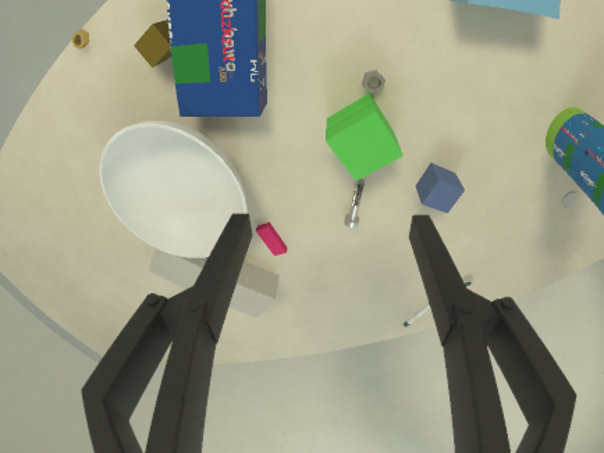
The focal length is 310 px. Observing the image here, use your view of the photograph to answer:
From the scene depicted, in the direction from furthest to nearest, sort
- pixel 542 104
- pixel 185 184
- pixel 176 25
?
pixel 185 184, pixel 542 104, pixel 176 25

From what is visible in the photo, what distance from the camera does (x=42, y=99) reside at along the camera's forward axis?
0.805ft

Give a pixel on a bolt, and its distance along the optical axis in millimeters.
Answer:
(352, 214), 302 millimeters

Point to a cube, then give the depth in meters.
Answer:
(155, 43), 0.187 meters

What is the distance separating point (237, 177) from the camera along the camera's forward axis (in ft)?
0.804

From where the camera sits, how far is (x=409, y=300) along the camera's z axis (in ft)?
1.378

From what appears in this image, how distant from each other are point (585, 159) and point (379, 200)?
204 millimetres

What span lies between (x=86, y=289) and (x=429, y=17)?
68.0cm

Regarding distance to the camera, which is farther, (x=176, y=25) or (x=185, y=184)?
(x=185, y=184)

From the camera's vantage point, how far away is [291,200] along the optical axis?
311 mm

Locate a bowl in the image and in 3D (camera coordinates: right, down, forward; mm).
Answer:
[170,186], at (-140, -39, 307)

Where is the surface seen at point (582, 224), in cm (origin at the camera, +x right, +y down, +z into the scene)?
(38.4, 1.2, 30.3)

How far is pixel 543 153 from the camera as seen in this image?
24.3cm

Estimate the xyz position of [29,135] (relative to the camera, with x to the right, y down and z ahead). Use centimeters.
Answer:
(-35.4, -10.0, 27.9)

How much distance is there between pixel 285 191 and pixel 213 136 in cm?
8.8

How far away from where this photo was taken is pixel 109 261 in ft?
1.398

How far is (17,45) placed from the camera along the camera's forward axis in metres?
0.785

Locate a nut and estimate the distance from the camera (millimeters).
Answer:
(373, 88), 220 millimeters

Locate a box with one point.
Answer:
(219, 43)

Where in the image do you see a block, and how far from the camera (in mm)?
[362, 138], 212 mm

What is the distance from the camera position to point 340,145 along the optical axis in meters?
0.217

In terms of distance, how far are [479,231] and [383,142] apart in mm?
196
